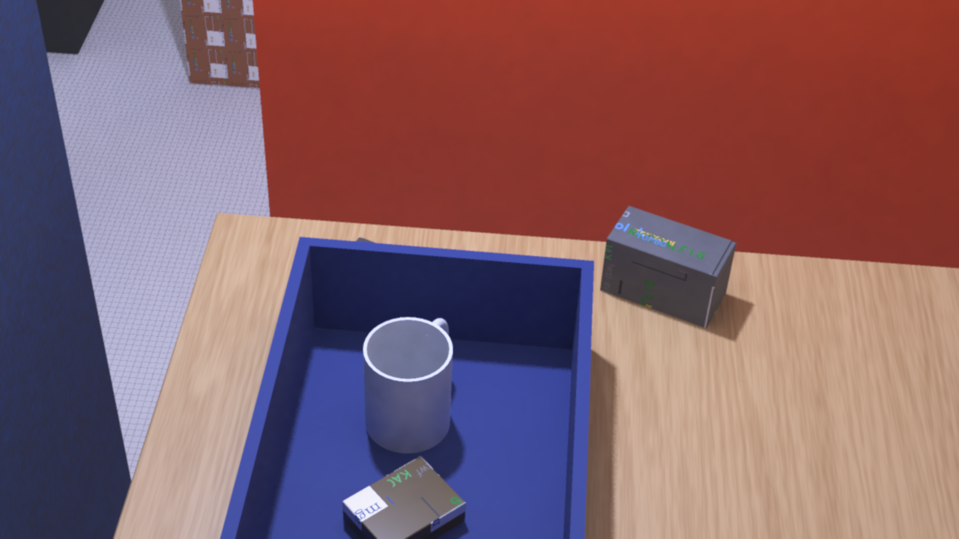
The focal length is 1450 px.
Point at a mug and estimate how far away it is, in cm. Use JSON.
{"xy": [407, 402], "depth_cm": 136.9}
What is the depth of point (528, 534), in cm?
135.3
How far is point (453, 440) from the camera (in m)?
1.433
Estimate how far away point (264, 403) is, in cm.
130.5
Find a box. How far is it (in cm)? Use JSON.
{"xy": [667, 266], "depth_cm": 153.7}
